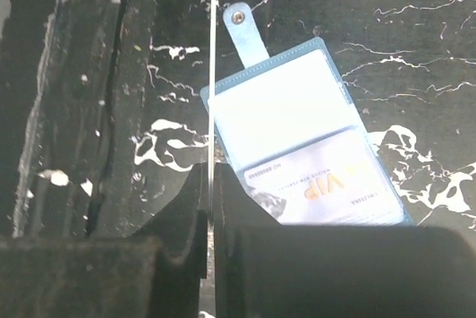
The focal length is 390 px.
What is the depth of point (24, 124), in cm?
35.1
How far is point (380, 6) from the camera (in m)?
0.300
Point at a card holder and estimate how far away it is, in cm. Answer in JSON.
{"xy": [292, 135], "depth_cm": 28.8}
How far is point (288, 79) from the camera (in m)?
0.295
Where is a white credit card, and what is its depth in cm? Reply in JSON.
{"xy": [324, 184], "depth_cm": 26.9}
